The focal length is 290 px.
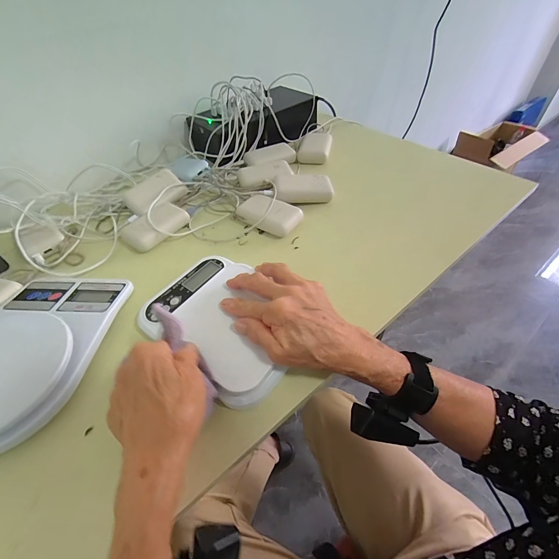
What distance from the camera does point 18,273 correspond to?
44.4 centimetres

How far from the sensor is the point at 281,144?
0.629 metres

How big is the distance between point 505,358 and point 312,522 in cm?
87.7

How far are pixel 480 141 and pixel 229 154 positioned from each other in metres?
1.472

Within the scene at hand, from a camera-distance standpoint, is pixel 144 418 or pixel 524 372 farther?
pixel 524 372

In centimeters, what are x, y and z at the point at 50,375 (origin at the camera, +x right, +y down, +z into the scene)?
(-23.8, 9.9, 30.0)

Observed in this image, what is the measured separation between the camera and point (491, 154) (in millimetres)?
1556

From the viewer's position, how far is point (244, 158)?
617 millimetres

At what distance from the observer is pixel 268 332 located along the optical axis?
287mm

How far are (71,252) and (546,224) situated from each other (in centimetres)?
212.2

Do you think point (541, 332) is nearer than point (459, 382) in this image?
No

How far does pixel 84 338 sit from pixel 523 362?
1.362 meters

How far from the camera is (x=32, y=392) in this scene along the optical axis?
11.37 inches

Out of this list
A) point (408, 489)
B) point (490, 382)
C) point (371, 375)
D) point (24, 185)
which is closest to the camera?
point (371, 375)

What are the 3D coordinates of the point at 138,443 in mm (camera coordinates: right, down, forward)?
(-91, 106, 187)

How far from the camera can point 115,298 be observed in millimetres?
384

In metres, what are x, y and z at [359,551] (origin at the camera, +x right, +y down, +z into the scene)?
(0.121, 0.413, 0.439)

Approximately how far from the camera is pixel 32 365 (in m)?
0.308

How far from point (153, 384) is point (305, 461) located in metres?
0.883

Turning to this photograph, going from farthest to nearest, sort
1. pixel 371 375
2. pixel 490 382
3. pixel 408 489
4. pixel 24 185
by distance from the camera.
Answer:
pixel 490 382
pixel 24 185
pixel 408 489
pixel 371 375

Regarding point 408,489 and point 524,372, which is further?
point 524,372

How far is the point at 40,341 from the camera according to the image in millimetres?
327

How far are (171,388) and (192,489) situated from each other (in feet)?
0.327
